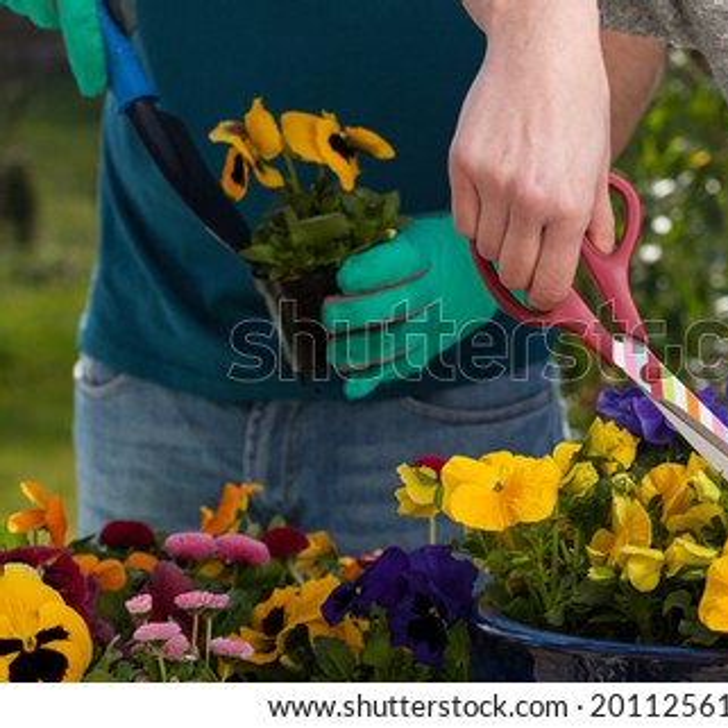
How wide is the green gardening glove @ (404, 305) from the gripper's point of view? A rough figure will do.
~0.1 m
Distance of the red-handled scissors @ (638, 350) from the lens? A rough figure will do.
~1.3 m
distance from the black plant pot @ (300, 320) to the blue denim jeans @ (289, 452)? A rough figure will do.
~0.2 m
